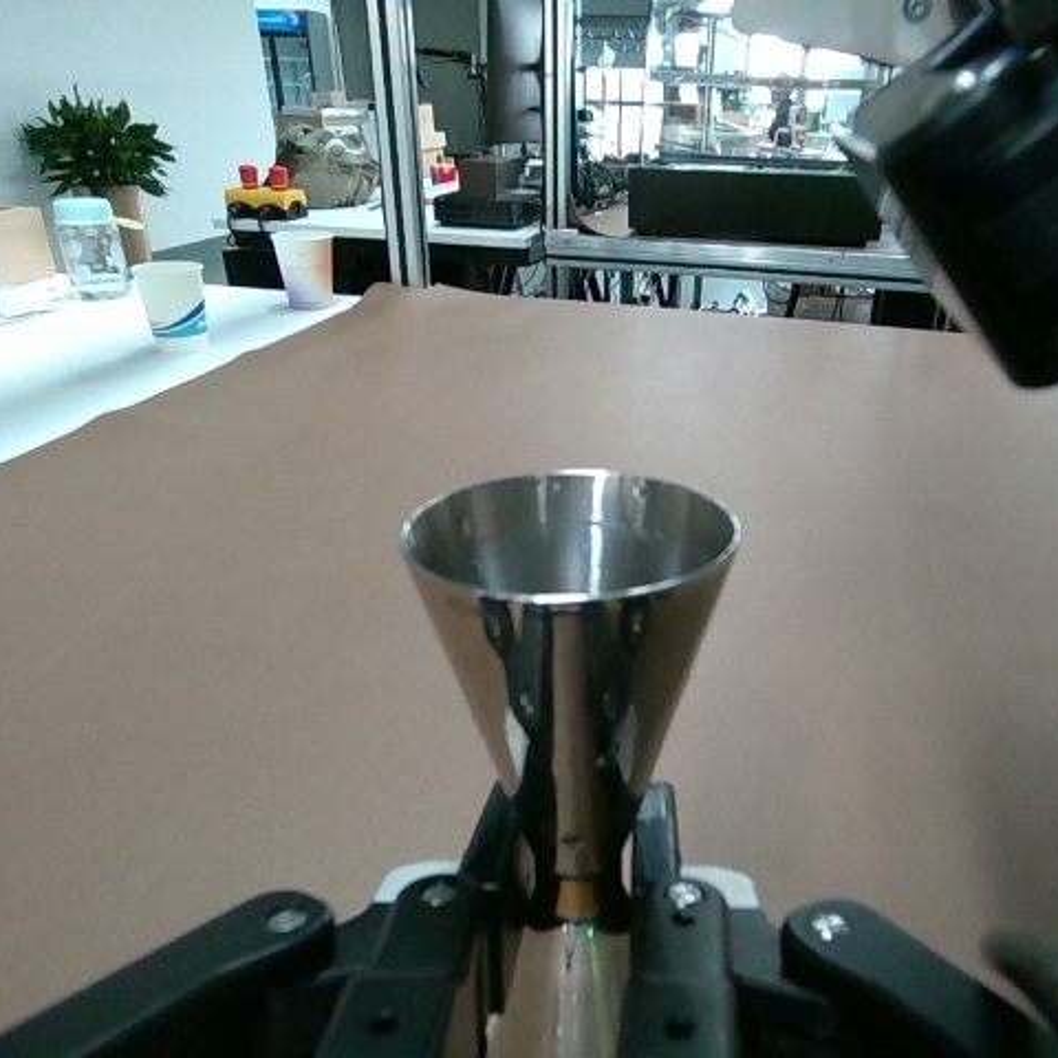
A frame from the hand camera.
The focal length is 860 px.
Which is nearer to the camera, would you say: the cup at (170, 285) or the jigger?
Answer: The jigger.
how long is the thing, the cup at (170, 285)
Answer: 3.5 inches.
